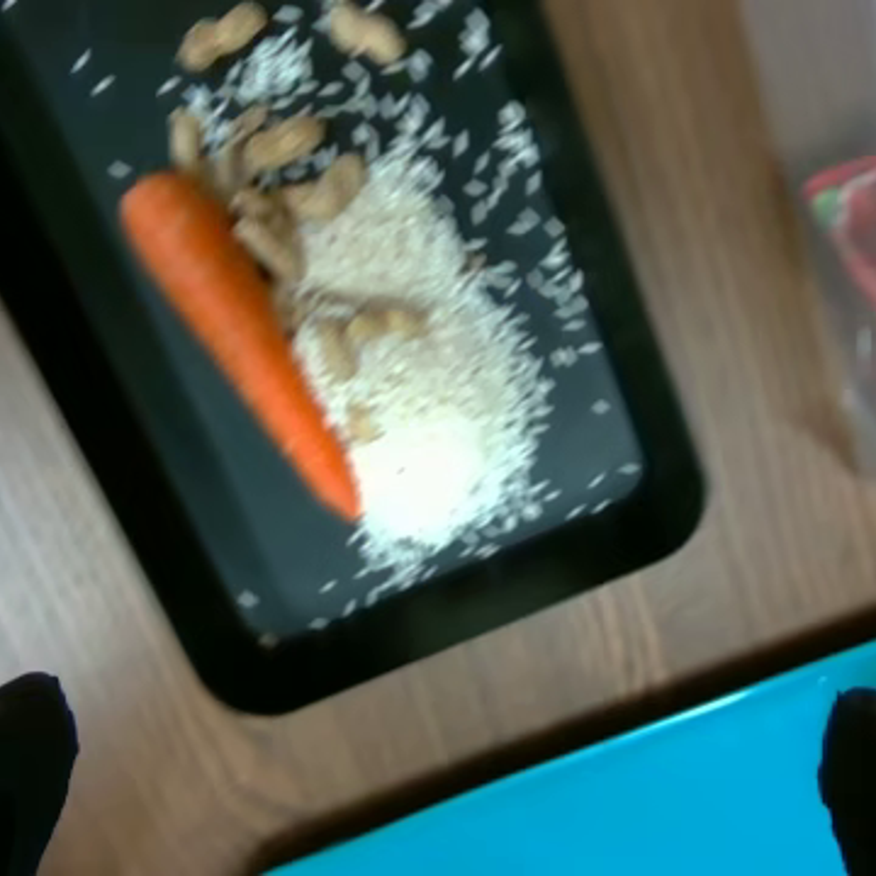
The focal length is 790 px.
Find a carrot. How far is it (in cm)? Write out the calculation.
Position in the image: (208, 276)
Edges: (145, 179), (359, 499)
Apparent size = √((359 - 145)² + (499 - 179)²) = 385 px
Actual size ≈ 12.7 cm
Distance = focal length · actual size / apparent size = 790 · 12.7 / 385 = 26.1 cm
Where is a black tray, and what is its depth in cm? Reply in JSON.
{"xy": [217, 512], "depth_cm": 29.6}
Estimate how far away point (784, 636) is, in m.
0.33
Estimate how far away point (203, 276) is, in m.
0.25
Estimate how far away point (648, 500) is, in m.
0.30
